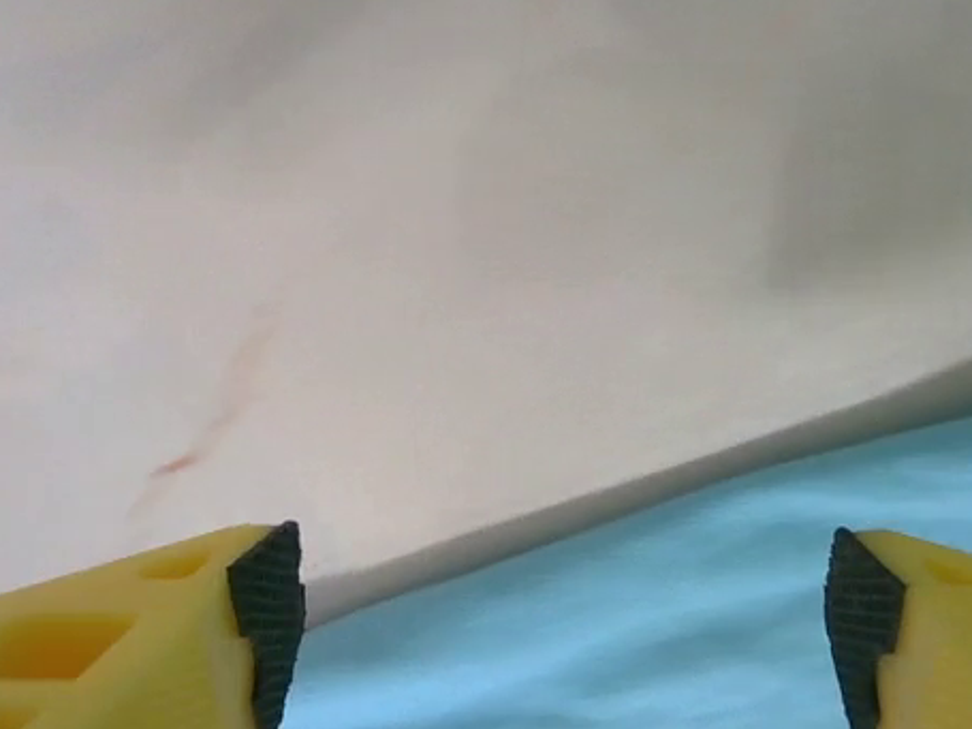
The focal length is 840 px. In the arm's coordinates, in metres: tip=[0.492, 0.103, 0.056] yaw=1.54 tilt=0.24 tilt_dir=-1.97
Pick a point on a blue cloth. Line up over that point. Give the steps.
Blue cloth: pixel (772, 653)
Where the gripper would land: (618, 401)
Gap right in the picture ≈ 0.027 m
Gap up in the picture ≈ -0.046 m
Picture right, in the arm's axes = (cos(yaw), sin(yaw)) = (cos(1.54), sin(1.54)) = (0.031, 1.000)
Picture up, in the arm's axes = (-sin(yaw), cos(yaw)) = (-1.000, 0.031)
Move = gap right × picture right + gap up × picture up = 0.027 × (0.031, 1.000) + (-0.046) × (-1.000, 0.031) = (0.047, 0.026) m
Goal = tip + move = (0.492, 0.103) + (0.047, 0.026) = (0.539, 0.129) m
Length of the move = √(0.047² + 0.026²) = 0.054 m
Lined up already (within 0.02 m)? 0.054 ≥ 0.02, so no
